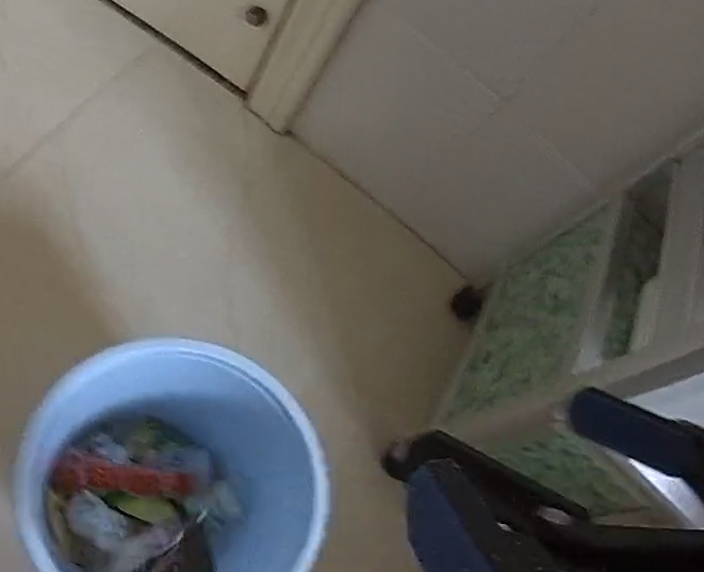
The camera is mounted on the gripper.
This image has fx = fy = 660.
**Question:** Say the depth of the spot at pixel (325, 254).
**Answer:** Somewhere near 0.976 meters.

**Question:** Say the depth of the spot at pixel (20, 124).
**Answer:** Somewhere near 0.835 meters.

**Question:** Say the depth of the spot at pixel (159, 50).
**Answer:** Somewhere near 0.967 meters.

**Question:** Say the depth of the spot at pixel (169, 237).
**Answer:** Somewhere near 0.880 meters.

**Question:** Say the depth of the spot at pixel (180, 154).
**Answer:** Somewhere near 0.926 meters.

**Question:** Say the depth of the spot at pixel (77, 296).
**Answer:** Somewhere near 0.801 meters.

